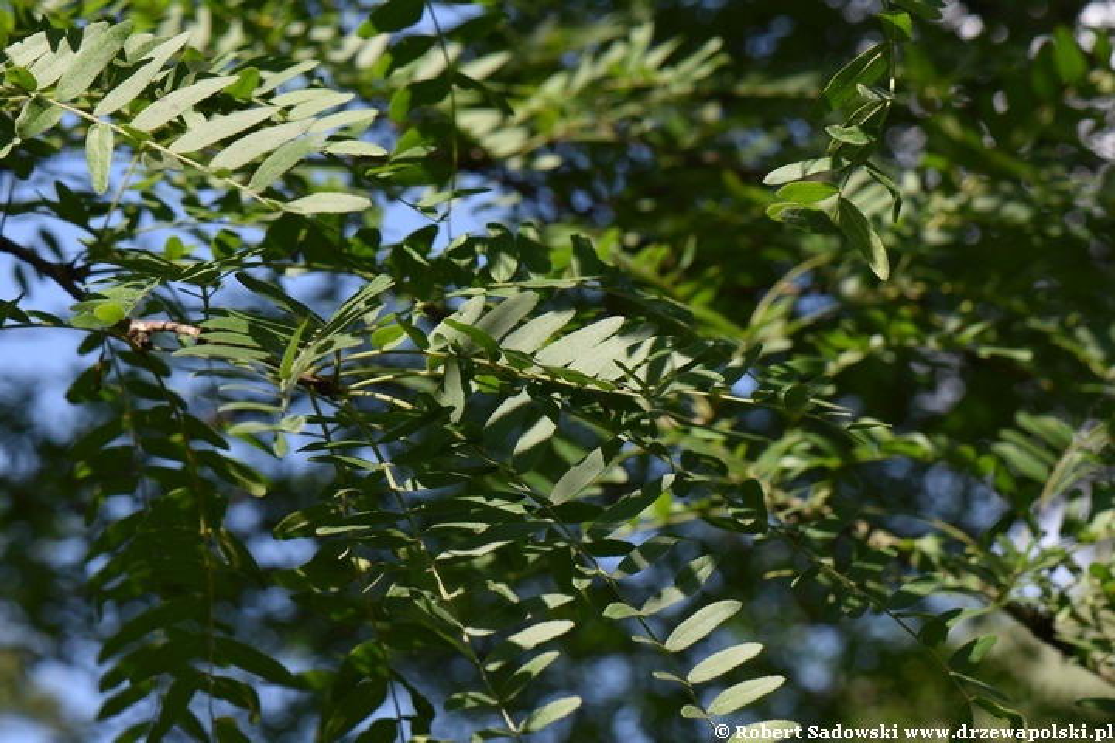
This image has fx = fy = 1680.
Seen from the camera, the tree branch at column 181, row 328 lies at a depth of 16.4 inches.
The sunlit leaf at column 178, row 102 lies at a distance from the spot at column 198, row 629 of about 6.4 inches.
Looking through the camera, the spot at column 401, row 0 is about 19.9 inches away.
As the crow flies, the green leaflet at column 220, row 129 to the tree branch at column 181, row 328 is 2.0 inches.
The camera sees the sunlit leaf at column 178, row 102 at a depth of 16.1 inches.
The photo places the green leaflet at column 220, row 129 at a depth of 16.2 inches.
Looking through the camera, the spot at column 198, row 629 is about 19.3 inches away.
